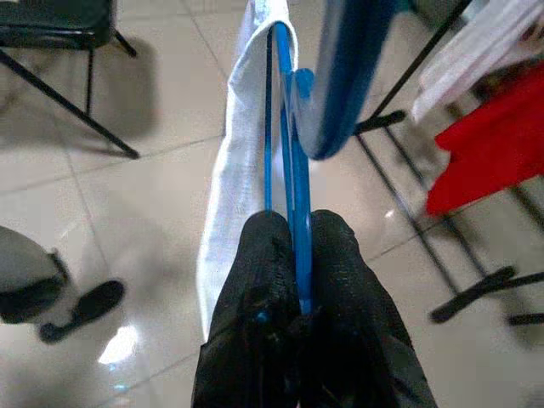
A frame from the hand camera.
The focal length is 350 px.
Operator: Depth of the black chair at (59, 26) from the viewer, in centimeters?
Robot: It's 64.9 cm away.
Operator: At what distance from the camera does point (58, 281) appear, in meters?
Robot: Roughly 0.516 m.
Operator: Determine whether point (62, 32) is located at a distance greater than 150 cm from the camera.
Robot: No.
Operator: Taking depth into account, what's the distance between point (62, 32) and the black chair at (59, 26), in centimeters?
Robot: About 1.3 cm apart.
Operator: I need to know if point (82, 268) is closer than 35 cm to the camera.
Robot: No.
